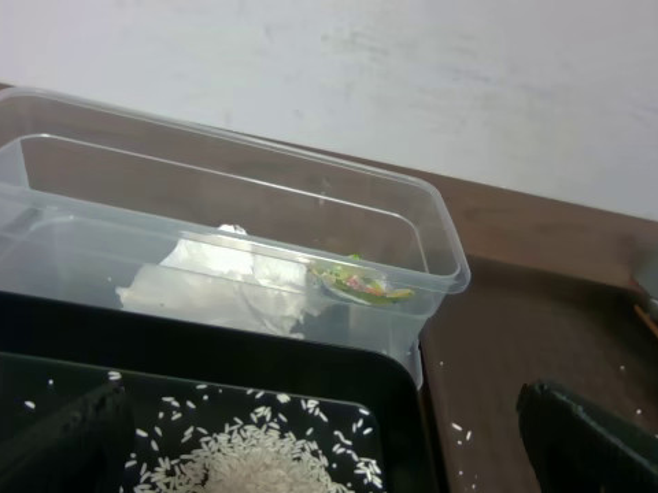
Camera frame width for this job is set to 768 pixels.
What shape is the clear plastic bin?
rectangular with rounded corners
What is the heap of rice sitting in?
a black tray
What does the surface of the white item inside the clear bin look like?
It looks crumpled and wrinkled.
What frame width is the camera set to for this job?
768 pixels
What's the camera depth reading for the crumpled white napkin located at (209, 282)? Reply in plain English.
The range from the camera to the crumpled white napkin located at (209, 282) is 0.252 m.
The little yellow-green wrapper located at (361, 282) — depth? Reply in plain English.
The estimated depth of the little yellow-green wrapper located at (361, 282) from the camera is 0.244 m.
